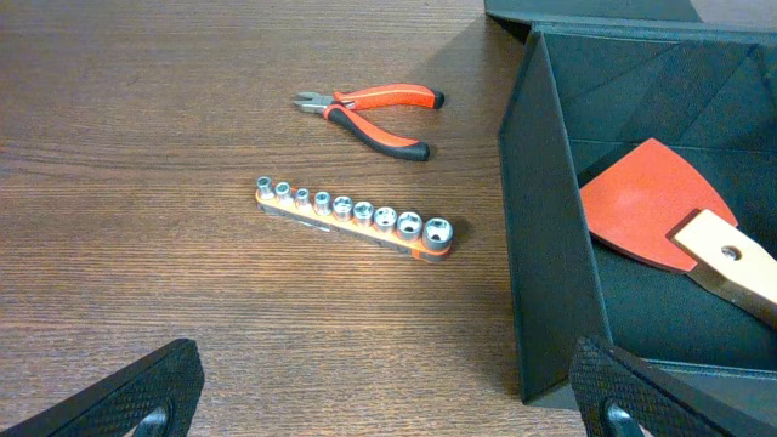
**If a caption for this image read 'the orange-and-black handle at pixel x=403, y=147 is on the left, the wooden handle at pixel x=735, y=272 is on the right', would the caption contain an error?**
no

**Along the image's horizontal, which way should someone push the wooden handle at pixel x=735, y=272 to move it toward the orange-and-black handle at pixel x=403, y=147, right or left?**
left

